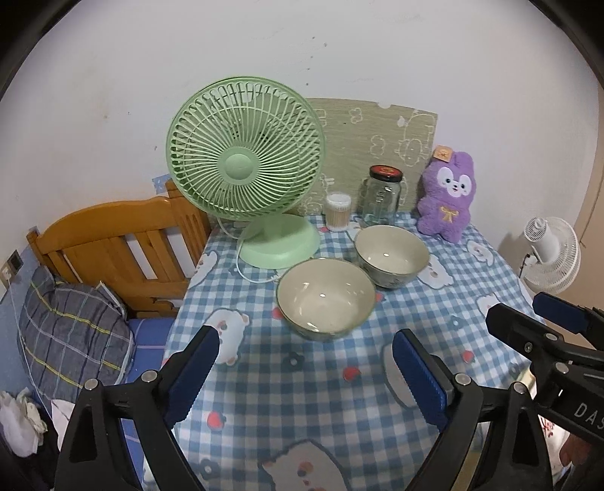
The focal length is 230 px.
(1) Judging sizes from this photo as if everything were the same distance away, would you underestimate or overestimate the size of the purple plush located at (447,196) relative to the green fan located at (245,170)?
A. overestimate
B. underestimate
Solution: B
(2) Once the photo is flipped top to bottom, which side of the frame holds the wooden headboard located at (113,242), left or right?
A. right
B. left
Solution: B
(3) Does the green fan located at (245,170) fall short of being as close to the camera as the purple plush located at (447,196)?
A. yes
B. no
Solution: B
